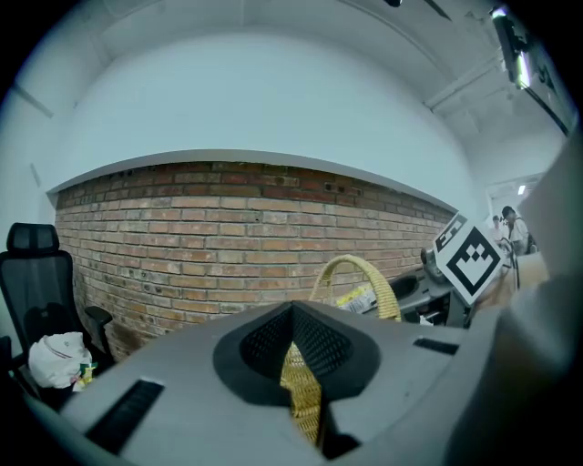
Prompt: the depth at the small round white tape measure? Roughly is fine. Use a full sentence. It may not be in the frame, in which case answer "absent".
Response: absent

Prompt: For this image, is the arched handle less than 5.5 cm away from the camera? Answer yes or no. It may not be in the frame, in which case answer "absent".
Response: no

